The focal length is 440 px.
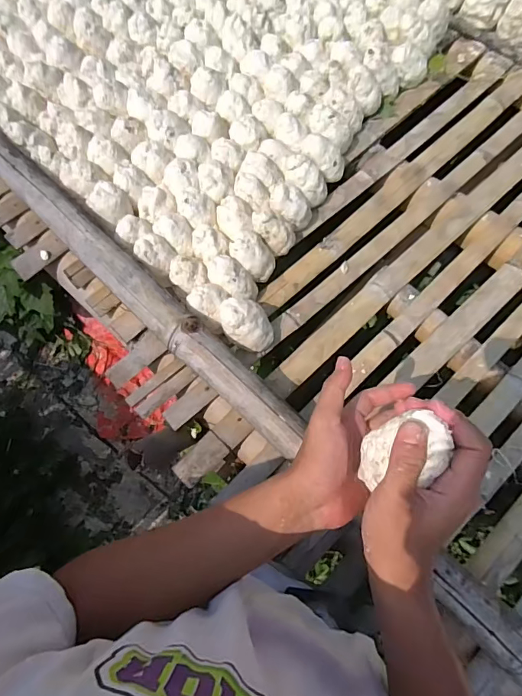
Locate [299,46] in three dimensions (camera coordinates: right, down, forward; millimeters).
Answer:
(73, -599, 901)

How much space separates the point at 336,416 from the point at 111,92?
0.742m

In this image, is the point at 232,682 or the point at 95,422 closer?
the point at 232,682

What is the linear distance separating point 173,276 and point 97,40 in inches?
21.47

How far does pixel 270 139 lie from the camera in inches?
32.01

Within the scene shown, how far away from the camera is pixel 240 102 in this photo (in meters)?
0.812

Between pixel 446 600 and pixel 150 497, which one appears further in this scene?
pixel 150 497

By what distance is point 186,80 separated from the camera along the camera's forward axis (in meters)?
0.839

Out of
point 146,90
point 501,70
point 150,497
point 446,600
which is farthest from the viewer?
point 150,497

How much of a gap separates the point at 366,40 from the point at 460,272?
52.4 centimetres

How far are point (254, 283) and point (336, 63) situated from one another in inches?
19.27

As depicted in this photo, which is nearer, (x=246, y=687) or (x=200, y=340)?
(x=246, y=687)

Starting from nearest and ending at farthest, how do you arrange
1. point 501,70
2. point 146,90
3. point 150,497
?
point 146,90, point 501,70, point 150,497

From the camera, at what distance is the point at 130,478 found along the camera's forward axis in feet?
4.478

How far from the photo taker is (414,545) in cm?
32.9

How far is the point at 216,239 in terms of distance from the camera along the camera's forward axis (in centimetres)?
70.9

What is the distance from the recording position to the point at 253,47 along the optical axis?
870 mm

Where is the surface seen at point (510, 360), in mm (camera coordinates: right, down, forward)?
(384, 22, 715)

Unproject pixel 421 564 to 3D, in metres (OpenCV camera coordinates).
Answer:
(0.119, 0.164, 0.335)

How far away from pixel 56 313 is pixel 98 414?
35.5 centimetres

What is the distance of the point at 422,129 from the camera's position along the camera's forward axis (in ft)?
2.977

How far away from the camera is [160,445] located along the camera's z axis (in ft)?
1.982

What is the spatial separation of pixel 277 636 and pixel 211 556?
7.7 centimetres
